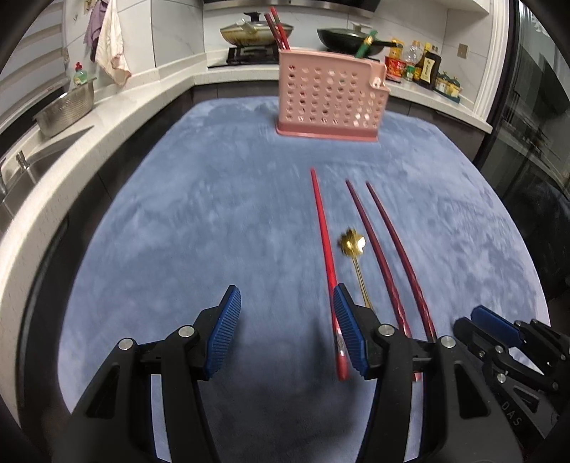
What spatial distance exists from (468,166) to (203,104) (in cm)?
65.4

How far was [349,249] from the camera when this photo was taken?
197mm

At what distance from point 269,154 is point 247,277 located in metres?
0.191

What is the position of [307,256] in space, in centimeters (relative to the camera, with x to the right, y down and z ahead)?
(2.0, 2.3, 19.8)

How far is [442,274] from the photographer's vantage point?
18.8 centimetres

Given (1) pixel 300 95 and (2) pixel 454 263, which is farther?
(1) pixel 300 95

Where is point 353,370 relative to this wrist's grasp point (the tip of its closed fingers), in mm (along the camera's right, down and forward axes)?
(52, 71, 5)

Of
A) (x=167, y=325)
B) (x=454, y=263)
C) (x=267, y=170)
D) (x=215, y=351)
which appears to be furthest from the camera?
(x=267, y=170)

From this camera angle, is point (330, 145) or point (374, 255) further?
point (330, 145)

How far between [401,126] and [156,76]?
30.82 inches

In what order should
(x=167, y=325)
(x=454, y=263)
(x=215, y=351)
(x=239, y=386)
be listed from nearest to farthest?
(x=215, y=351)
(x=239, y=386)
(x=167, y=325)
(x=454, y=263)

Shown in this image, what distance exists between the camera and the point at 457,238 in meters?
0.220

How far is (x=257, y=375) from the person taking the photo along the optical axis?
13.3 centimetres

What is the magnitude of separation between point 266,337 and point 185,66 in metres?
1.058

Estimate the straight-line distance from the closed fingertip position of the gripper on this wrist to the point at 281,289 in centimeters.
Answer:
4.9

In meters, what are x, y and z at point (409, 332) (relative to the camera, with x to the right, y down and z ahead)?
(0.106, 0.086, 0.150)

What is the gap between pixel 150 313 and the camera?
6.05 inches

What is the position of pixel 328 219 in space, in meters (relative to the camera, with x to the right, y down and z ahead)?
(0.045, -0.012, 0.227)

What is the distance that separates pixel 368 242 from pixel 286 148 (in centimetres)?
19.0

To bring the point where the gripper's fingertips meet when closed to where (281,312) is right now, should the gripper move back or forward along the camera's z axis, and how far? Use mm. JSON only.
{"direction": "forward", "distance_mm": 35}

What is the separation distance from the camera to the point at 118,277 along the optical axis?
171mm

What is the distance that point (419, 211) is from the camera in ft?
0.803

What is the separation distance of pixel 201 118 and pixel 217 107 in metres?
0.071

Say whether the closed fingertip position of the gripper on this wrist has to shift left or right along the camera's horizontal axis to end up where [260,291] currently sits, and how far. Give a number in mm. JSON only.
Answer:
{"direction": "left", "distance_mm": 20}

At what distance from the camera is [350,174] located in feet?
0.922

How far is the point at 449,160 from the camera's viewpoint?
353 millimetres

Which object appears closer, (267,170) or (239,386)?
(239,386)
